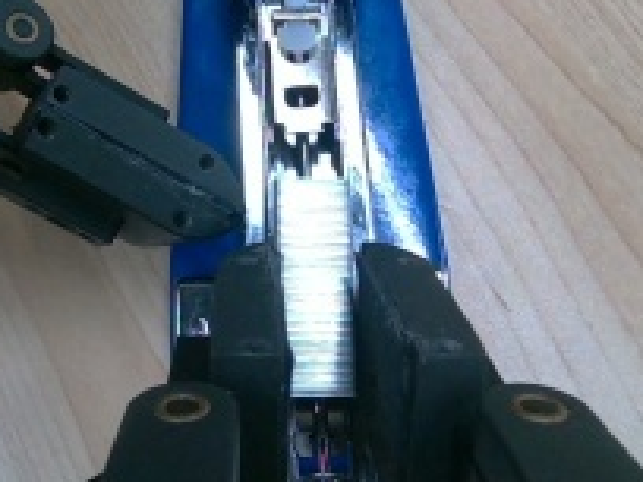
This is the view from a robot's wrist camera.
**Question:** what depth is the staple strip at pixel <319, 285> at
**Answer:** 3.9 inches

**Question:** What's the distance to the point at <628, 354> from the camera position?
**Answer:** 5.8 inches

**Question:** Which one is more distant from the lens: the point at <26, 7> or the point at <96, 348>?
**Answer:** the point at <96, 348>

**Question:** The point at <546, 401> — depth?
**Answer:** 2.8 inches

**Question:** Need depth of the point at <332, 174> from the camera.
**Answer:** 4.5 inches

**Question:** How far from the camera would you say the point at <597, 209> is?
**Answer:** 6.2 inches

**Question:** How far off is the point at <540, 130> from whoever took this picture?
**Answer:** 6.3 inches

